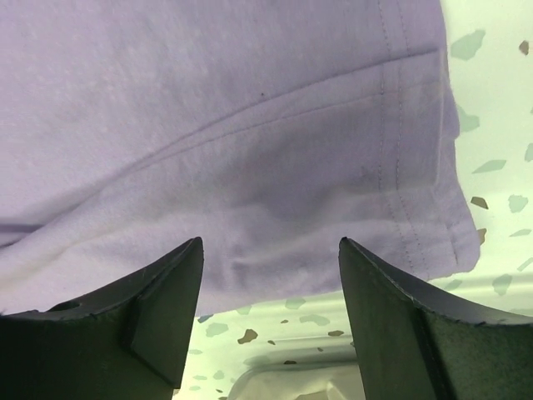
1. How far forward must the end effector still travel before its fingertips come level with the cloth @ column 271, row 129? Report lengths in millimetres. Digits only.
32
